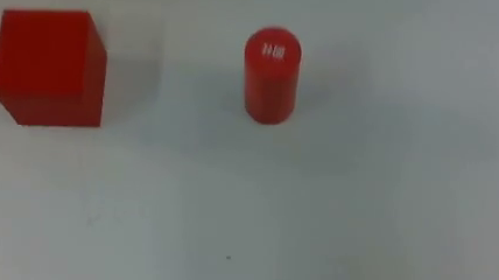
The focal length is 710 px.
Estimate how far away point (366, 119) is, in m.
0.410
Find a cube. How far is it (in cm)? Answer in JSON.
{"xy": [48, 67], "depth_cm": 37.8}
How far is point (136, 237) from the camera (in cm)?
39.6
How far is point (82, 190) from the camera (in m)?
0.407
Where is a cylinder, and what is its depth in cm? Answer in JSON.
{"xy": [272, 74], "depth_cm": 35.6}
